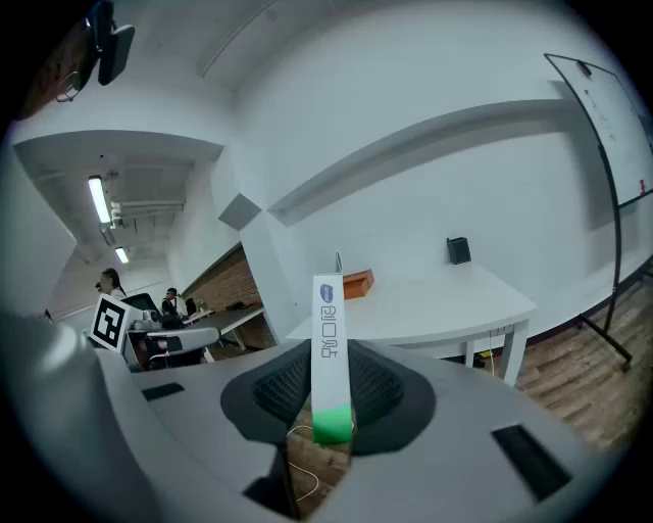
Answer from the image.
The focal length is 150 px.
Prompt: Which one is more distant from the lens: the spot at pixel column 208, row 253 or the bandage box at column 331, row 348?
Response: the spot at pixel column 208, row 253

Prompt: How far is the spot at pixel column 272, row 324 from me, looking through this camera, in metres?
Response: 1.442m

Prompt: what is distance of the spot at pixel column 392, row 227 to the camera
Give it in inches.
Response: 36.9in

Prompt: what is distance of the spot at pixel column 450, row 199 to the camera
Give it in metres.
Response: 0.734m

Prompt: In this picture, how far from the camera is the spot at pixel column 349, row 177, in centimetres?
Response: 100.2cm

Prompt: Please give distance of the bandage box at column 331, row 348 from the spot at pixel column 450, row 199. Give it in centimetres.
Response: 106.0cm

